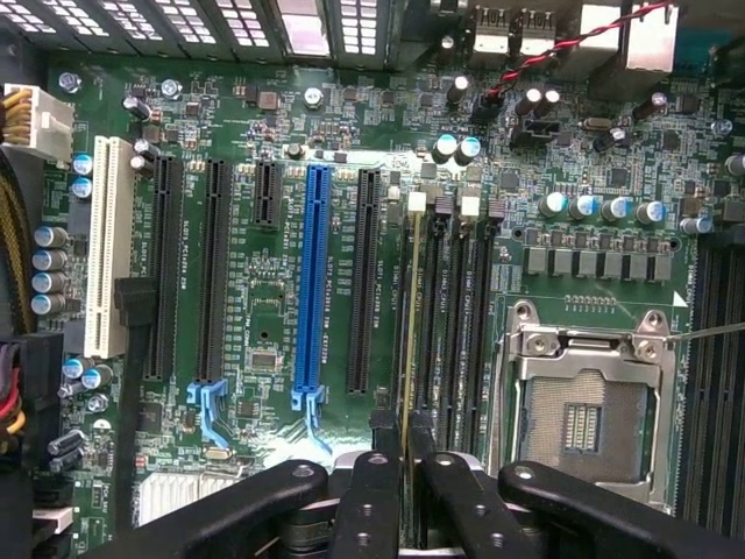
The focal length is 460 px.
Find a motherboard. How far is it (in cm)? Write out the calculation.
Pixel: (357, 247)
Endpoints: (47, 301), (691, 317)
Size in the image = √((691 − 47)² + (317 − 301)²) = 644 px
Actual size ≈ 26.8 cm
Distance from the camera = focal length × actual size / size in the image = 460 × 26.8 / 644 = 19.1 cm
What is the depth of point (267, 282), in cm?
19.2
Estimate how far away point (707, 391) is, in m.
0.191
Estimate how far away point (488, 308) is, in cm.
18.9
